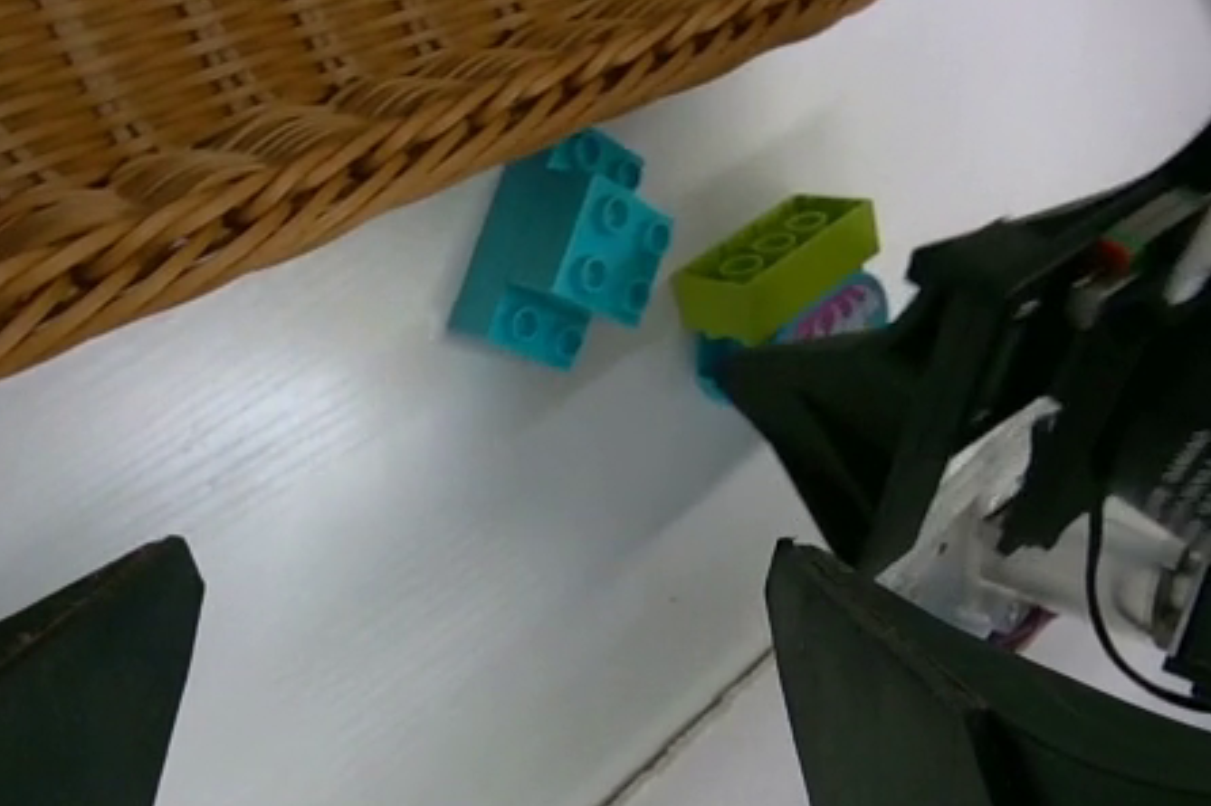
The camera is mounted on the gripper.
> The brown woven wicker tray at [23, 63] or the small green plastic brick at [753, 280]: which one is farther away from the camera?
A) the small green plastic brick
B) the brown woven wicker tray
A)
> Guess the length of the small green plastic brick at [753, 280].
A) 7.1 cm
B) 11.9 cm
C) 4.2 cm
A)
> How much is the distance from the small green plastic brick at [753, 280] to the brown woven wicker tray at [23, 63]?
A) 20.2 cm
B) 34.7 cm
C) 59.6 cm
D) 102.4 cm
A)
